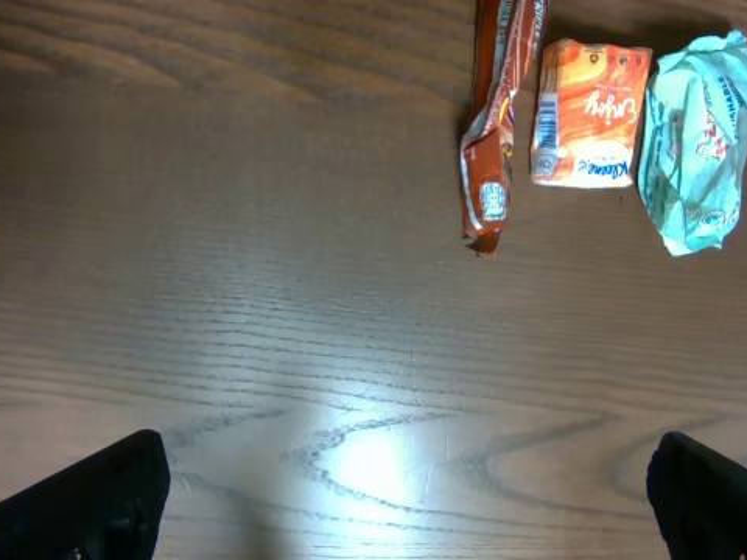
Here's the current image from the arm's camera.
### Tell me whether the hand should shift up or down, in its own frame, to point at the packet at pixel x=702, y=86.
It's up in the gripper's frame.

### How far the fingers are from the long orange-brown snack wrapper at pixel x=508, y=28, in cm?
I estimate 22.4 cm.

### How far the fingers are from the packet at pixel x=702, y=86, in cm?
I estimate 25.7 cm.

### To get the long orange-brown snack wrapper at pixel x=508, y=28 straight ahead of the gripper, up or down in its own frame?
Move up.

